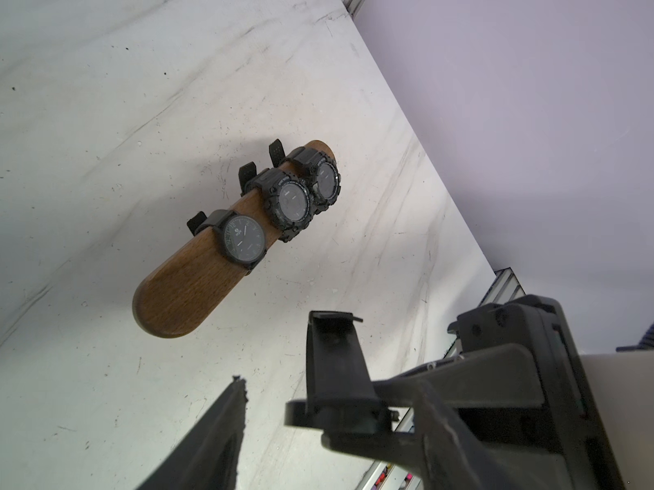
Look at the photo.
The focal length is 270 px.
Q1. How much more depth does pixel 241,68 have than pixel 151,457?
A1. Subtracting the depth of pixel 151,457 from that of pixel 241,68 gives 18.4 centimetres.

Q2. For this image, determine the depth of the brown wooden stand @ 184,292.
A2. The depth of the brown wooden stand @ 184,292 is 20.8 centimetres.

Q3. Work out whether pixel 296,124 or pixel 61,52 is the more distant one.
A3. Checking pixel 296,124 against pixel 61,52, the farther from the camera turns out to be pixel 296,124.

